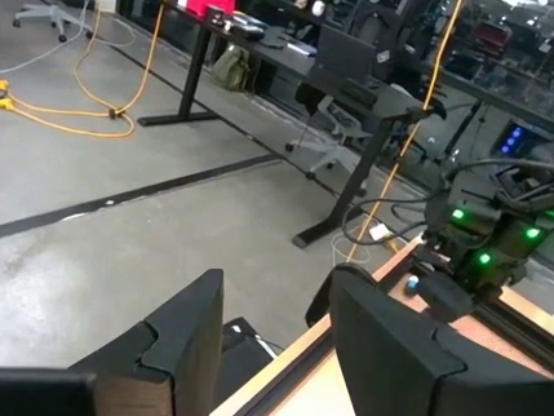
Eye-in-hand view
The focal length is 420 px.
Q1. how much further back is the spot at (159, 132) compared to the spot at (291, 280)
Use metres. A rough figure will do. Return JSON.
A1. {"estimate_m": 0.7}

Q2. Which is nearer in depth, the spot at (100, 293) or the spot at (381, 243)? Return JSON.
A2. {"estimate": "spot at (100, 293)"}

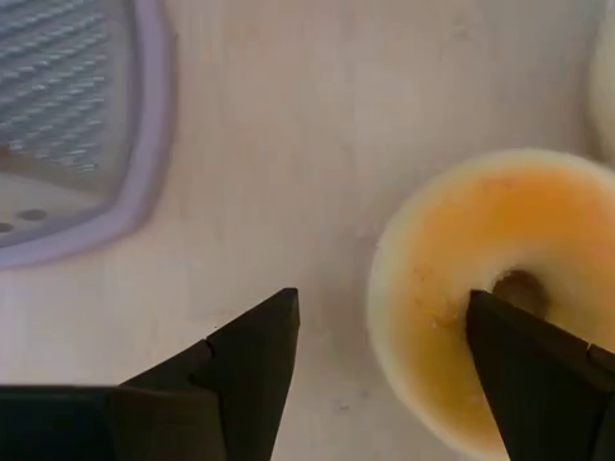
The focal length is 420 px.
Q3. Which is nearer in depth, the spot at (99, 90) or the spot at (495, 333)? Return JSON.
A3. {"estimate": "spot at (495, 333)"}

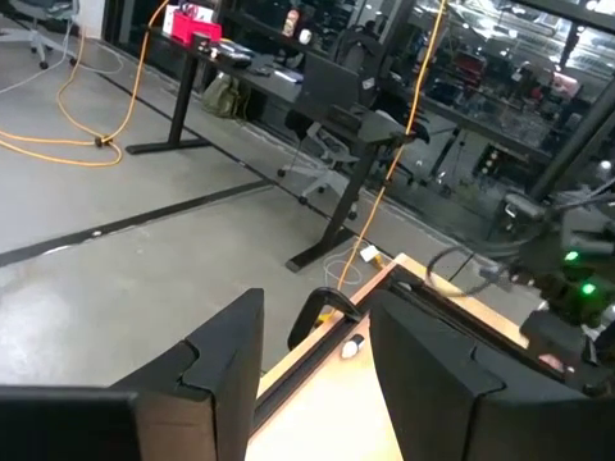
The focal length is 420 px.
Q4. Which is nearer in depth, the spot at (12, 39) or the spot at (395, 127)? Return JSON.
A4. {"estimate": "spot at (395, 127)"}

